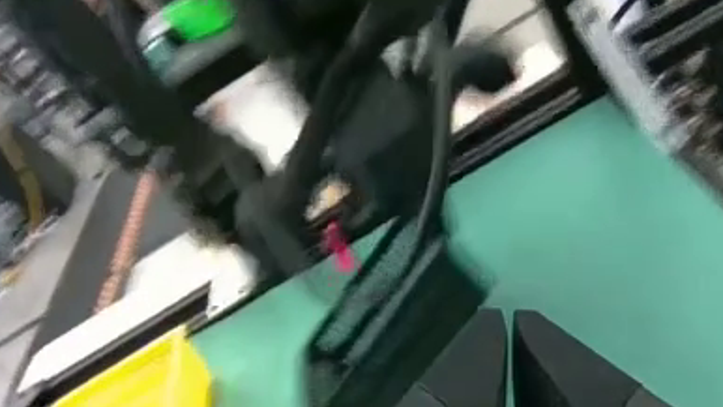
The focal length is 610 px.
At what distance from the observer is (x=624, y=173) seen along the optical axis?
1.534ft

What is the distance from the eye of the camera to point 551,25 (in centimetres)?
51.9

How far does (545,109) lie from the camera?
0.57 metres

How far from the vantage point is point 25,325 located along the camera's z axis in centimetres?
322.6

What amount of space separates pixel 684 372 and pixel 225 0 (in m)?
0.32

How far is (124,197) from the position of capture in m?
3.76

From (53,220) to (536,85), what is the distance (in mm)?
4197

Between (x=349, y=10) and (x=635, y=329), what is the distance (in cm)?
26.0

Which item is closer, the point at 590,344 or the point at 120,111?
the point at 590,344

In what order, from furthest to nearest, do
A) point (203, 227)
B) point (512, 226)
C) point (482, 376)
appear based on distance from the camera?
point (203, 227), point (512, 226), point (482, 376)

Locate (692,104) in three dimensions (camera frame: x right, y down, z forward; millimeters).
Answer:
(325, -99, 561)

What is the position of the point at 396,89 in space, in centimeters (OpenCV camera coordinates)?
(1.8, -5.8, 31.0)

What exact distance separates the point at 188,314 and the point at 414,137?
0.46 meters

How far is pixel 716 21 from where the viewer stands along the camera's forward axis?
51.8 centimetres

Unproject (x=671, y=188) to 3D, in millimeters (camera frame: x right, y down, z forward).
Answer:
(233, -12, 428)

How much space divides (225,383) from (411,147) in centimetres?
35.3

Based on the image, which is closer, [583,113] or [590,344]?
[590,344]

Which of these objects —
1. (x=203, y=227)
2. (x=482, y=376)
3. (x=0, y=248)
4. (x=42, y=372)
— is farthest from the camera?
(x=0, y=248)

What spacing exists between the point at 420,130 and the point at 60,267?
3.63 metres

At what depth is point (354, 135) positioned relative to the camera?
315 mm

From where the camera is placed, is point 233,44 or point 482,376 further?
point 233,44

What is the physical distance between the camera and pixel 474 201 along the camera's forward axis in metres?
0.55

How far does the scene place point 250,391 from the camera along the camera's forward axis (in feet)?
1.78
